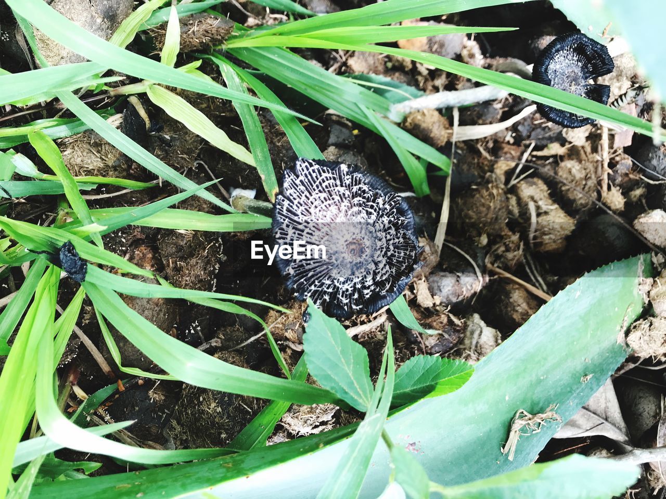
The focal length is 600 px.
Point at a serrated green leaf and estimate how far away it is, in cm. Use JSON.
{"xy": [336, 360], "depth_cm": 15.8}
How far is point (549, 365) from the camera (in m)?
0.197
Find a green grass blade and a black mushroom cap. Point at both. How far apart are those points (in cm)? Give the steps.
Green grass blade: pixel (352, 35), depth ~ 20.3 cm
Black mushroom cap: pixel (345, 237), depth ~ 20.0 cm
Gap across the image ~ 6.9 cm
Depth gap = 20.3 - 20.0 = 0.3 cm
Total distance = sqrt(gap across the image**2 + depth gap**2) = sqrt(6.9**2 + 0.3**2) = 6.9 cm
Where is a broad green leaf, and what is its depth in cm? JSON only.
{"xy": [197, 359], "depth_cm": 16.4}
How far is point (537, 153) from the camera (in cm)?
25.4
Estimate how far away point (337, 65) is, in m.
0.247
